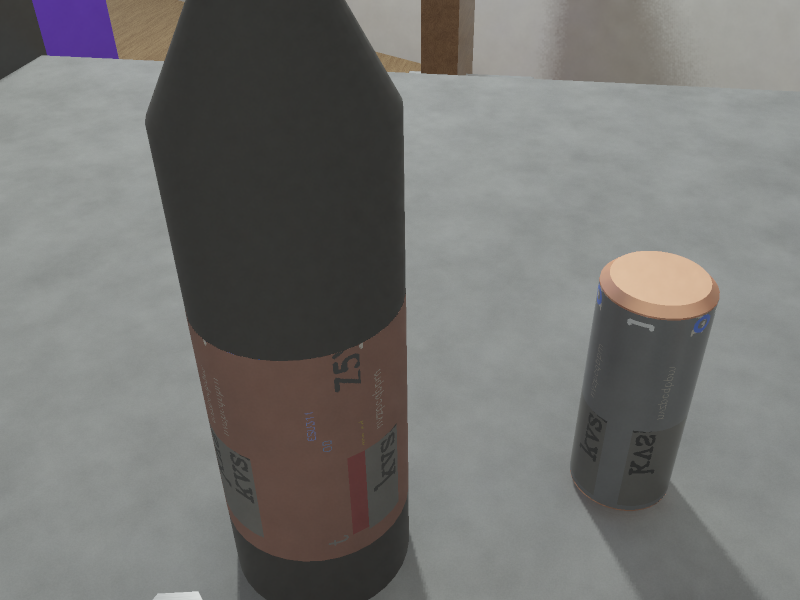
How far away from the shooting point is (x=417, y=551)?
0.397 meters

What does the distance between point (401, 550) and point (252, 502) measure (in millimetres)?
89

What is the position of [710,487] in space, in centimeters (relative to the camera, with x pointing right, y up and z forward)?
(17.0, -10.2, 42.8)

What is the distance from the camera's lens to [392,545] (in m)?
0.370

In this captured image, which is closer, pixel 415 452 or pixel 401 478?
pixel 401 478

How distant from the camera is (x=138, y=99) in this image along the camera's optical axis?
913 mm

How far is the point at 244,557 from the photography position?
1.217 ft

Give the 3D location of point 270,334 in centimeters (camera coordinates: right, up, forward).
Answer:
(-4.5, -1.2, 27.3)

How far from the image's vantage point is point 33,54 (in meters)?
1.032

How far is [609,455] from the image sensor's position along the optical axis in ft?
1.290

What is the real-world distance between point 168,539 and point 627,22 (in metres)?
2.670

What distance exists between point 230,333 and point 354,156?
0.080 meters

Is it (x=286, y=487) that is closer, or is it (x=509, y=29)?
(x=286, y=487)

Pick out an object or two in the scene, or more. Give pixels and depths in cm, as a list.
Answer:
- can (640, 376): 35.9 cm

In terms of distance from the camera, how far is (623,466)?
0.393 metres

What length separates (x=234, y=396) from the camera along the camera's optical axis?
0.297m

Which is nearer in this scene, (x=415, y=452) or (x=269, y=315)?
(x=269, y=315)

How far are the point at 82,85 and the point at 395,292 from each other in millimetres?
806
